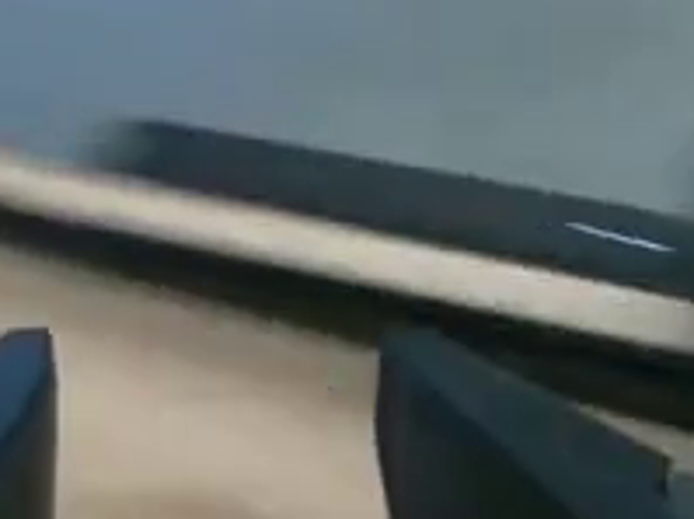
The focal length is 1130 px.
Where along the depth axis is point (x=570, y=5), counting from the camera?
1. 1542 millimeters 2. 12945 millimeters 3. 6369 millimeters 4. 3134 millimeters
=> 1.
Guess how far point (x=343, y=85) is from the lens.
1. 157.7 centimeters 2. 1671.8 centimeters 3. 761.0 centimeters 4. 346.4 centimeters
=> 1.
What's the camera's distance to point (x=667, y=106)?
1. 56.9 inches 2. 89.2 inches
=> 1.
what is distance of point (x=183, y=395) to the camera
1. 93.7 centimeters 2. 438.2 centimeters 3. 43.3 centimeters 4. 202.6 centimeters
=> 3.
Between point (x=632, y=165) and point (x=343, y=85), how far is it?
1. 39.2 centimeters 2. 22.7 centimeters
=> 1.
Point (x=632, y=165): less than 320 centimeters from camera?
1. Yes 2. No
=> 1.
